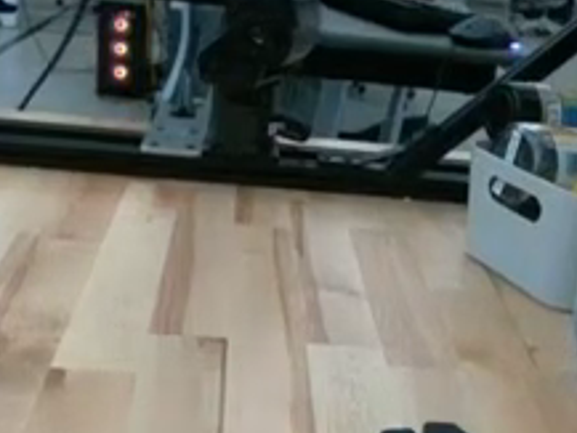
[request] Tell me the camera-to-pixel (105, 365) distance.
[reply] 43.7cm
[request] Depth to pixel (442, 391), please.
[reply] 44.3cm
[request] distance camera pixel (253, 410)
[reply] 40.9cm
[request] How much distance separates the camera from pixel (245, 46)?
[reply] 71.1cm
